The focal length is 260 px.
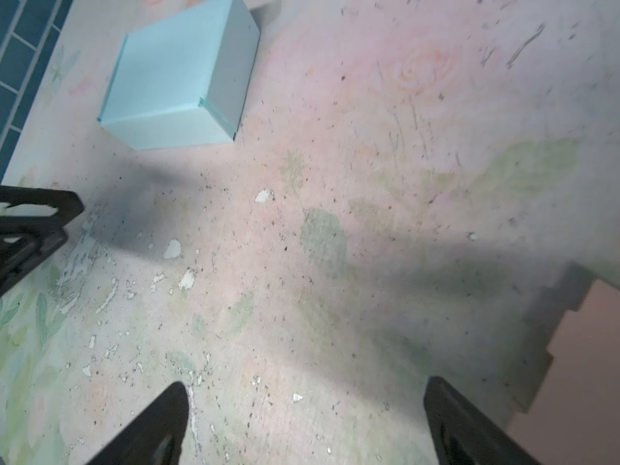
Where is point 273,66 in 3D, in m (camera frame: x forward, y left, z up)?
(0.246, 0.034, 0.142)

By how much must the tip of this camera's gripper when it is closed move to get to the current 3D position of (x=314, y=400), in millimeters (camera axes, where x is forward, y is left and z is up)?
(65, -6, -42)

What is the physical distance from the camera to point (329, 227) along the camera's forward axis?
18.2cm

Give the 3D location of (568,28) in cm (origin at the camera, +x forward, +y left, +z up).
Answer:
(15.6, -14.5, 10.8)

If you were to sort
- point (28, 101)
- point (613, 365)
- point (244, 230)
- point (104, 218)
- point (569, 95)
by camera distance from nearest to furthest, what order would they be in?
1. point (613, 365)
2. point (569, 95)
3. point (244, 230)
4. point (104, 218)
5. point (28, 101)

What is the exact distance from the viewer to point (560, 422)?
115 millimetres

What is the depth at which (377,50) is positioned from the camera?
0.669 ft

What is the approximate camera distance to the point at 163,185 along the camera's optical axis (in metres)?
0.268

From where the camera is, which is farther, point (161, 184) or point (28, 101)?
point (28, 101)

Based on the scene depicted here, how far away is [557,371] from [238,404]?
0.590 feet

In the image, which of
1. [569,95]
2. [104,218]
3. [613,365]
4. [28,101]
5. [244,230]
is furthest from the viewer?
[28,101]

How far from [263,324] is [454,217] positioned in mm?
138

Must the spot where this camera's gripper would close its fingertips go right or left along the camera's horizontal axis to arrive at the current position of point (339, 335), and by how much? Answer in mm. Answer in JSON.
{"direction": "right", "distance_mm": 22}

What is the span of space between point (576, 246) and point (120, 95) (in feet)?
1.208

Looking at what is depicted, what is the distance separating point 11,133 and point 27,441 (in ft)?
1.787

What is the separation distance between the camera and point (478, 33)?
6.93 inches

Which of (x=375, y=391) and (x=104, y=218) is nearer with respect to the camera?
(x=375, y=391)

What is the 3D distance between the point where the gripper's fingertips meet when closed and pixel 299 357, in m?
0.079

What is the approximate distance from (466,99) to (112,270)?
1.112 feet

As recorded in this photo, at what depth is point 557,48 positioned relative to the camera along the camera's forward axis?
156 millimetres

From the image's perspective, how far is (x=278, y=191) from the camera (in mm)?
207

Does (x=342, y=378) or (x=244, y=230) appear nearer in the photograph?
(x=342, y=378)

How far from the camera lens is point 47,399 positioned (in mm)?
260

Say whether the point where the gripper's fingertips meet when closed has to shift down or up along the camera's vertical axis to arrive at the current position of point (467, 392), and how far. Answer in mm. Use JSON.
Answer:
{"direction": "down", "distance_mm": 21}

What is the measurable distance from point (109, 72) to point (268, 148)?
336 mm

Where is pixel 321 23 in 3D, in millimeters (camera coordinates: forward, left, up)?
(235, -10, 169)

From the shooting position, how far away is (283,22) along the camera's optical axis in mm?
255
